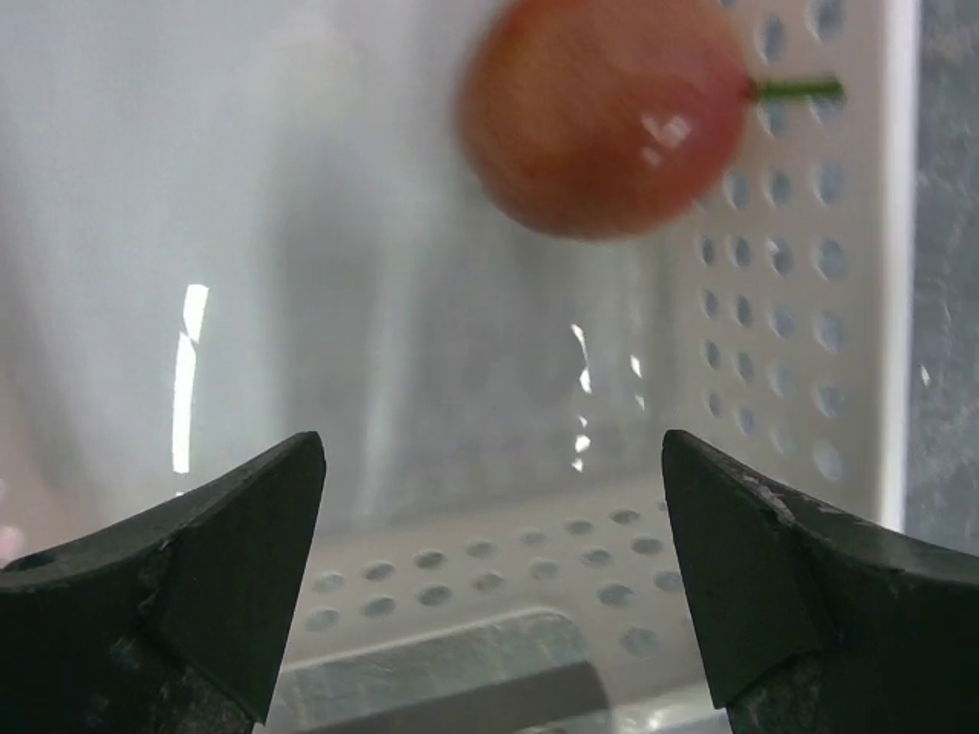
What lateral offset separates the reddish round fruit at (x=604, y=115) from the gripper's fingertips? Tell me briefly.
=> For the reddish round fruit at (x=604, y=115): 2.3 centimeters to the right.
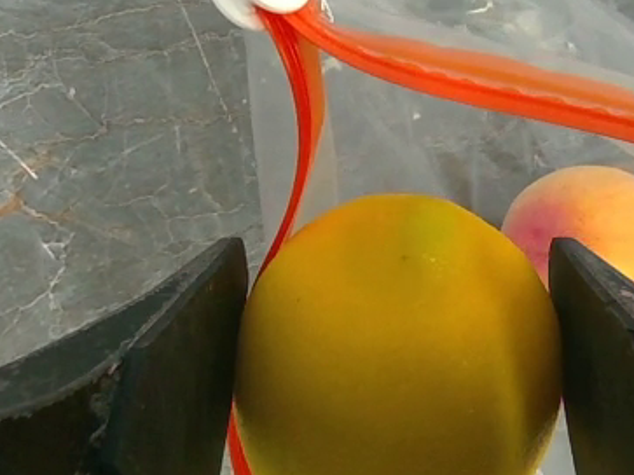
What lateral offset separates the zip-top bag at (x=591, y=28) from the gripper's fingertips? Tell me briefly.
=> For the zip-top bag at (x=591, y=28): 10.7 centimeters to the right.
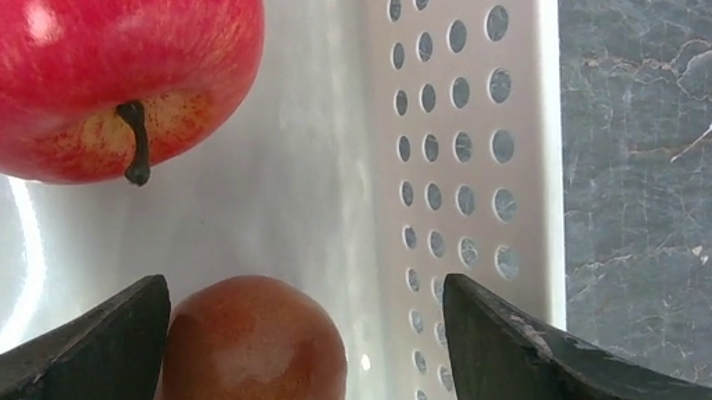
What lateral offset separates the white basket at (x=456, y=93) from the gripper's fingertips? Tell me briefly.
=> For the white basket at (x=456, y=93): 4.3 centimeters to the right.
